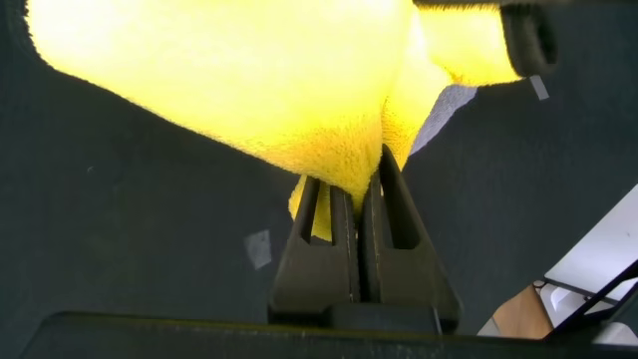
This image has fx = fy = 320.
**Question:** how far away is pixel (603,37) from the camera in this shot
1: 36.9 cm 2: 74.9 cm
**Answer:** 1

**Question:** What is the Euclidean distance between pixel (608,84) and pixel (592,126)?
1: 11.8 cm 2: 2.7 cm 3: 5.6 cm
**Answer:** 3

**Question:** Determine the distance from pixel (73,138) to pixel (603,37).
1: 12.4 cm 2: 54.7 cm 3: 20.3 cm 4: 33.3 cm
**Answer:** 2

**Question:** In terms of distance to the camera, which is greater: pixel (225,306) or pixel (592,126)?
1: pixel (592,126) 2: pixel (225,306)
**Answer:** 1

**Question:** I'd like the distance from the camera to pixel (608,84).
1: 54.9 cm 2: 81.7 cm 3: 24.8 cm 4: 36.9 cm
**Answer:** 4

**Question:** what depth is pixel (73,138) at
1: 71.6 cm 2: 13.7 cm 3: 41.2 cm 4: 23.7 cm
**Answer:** 4

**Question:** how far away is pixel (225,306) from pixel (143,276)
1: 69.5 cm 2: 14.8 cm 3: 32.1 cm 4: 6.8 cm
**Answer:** 4

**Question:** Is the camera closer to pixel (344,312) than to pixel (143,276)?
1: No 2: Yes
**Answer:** 2

